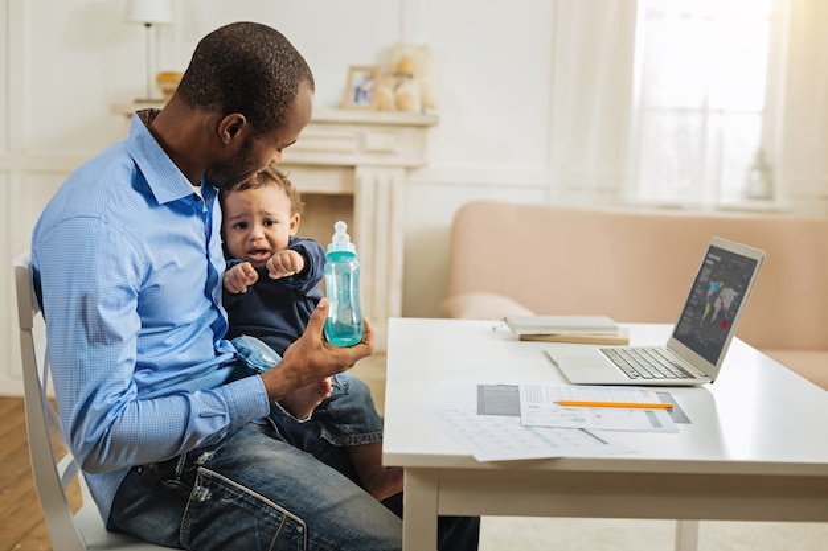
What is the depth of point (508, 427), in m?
1.46
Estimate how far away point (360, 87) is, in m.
3.92
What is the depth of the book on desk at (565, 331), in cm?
217.0
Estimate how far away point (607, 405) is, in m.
1.64
